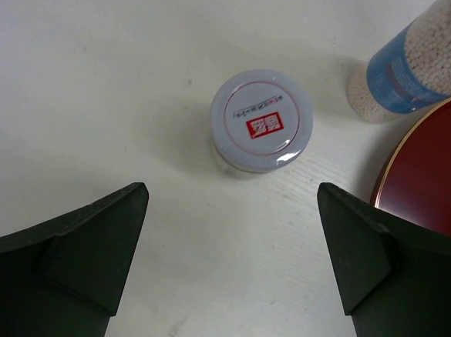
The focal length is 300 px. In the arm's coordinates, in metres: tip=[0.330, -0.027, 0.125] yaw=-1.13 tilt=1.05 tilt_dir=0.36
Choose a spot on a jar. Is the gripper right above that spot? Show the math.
Jar: at (439, 58)
Going straight down, the gripper lands at: (219, 196)
Offset right in the image ~ 0.122 m
Offset up in the image ~ 0.075 m
Image right, in the arm's axes = (cos(yaw), sin(yaw)) = (cos(-1.13), sin(-1.13)) = (0.427, -0.904)
Image up, in the arm's axes = (-sin(yaw), cos(yaw)) = (0.904, 0.427)
Move = offset right * image right + offset up * image up = 0.122 * (0.427, -0.904) + 0.075 * (0.904, 0.427) = (0.120, -0.078) m
Goal = tip + move = (0.330, -0.027) + (0.120, -0.078) = (0.450, -0.105) m
Distance to move = sqrt(0.120**2 + (-0.078)**2) = 0.143 m
Lined up (within 0.02 m)? 0.143 >= 0.02, so no
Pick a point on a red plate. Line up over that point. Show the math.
Red plate: at (435, 181)
Going straight down, the gripper lands at: (219, 196)
Offset right in the image ~ 0.201 m
Offset up in the image ~ 0.012 m
Image right, in the arm's axes = (cos(yaw), sin(yaw)) = (cos(-1.13), sin(-1.13)) = (0.427, -0.904)
Image up, in the arm's axes = (-sin(yaw), cos(yaw)) = (0.904, 0.427)
Move = offset right * image right + offset up * image up = 0.201 * (0.427, -0.904) + 0.012 * (0.904, 0.427) = (0.097, -0.177) m
Goal = tip + move = (0.330, -0.027) + (0.097, -0.177) = (0.427, -0.204) m
Distance to move = sqrt(0.097**2 + (-0.177)**2) = 0.202 m
Lined up before the move (within 0.02 m)? 0.202 >= 0.02, so no
